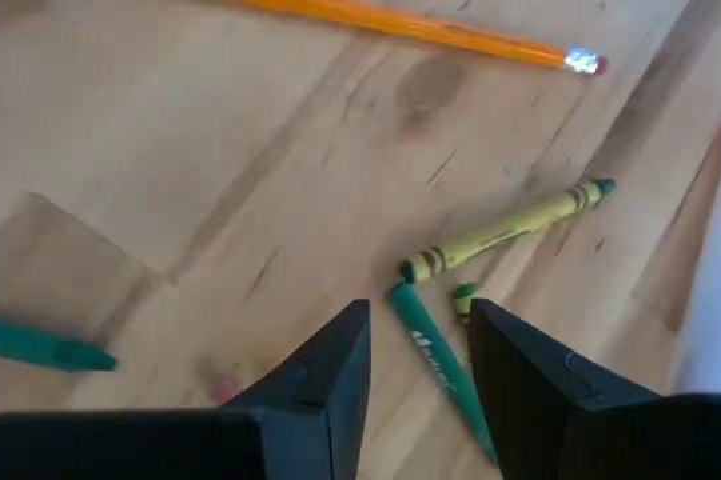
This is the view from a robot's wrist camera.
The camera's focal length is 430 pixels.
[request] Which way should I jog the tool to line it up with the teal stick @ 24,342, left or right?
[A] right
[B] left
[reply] B
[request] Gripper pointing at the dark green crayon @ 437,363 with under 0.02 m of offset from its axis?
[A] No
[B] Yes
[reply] A
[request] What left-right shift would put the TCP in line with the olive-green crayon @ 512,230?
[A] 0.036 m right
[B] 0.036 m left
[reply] A
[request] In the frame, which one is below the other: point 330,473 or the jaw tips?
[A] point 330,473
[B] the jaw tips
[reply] A
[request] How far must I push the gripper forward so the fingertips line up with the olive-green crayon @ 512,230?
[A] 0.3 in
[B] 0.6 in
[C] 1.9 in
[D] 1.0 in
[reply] C
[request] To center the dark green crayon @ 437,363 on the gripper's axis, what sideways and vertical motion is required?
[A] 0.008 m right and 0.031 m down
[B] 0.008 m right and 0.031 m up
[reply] A
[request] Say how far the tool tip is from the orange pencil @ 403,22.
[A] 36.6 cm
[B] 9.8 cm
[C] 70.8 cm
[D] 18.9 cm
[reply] B
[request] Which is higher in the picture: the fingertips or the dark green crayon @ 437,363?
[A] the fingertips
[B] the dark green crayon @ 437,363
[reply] A
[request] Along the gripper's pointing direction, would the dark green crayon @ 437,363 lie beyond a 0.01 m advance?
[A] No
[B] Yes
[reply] B
